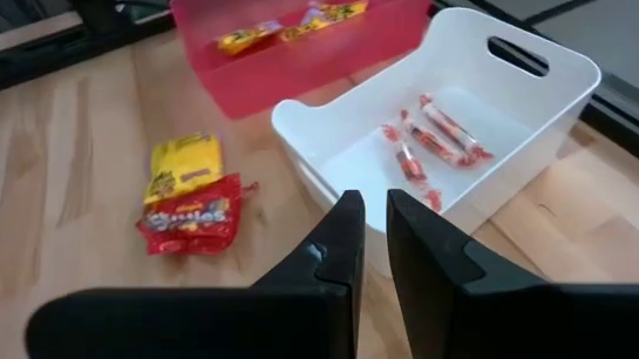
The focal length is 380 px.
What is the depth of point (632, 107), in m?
0.311
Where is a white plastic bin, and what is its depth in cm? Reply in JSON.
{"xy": [516, 107], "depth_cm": 31.6}
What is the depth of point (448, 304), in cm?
6.7
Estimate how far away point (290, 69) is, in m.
0.370
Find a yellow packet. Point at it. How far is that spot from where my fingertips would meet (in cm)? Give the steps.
Where the fingertips would meet: at (383, 211), depth: about 10.9 cm
Yellow packet: at (185, 158), depth: about 33.1 cm
Ahead = object depth - fingertip depth = 33.1 - 10.9 = 22.2 cm
Right of the fingertips: about -15.0 cm
Down from the fingertips: about -0.8 cm
Total distance = sqrt(ahead^2 + right^2 + down^2) = sqrt(22.2^2 + (-15.0)^2 + (-0.8)^2) = 26.8 cm
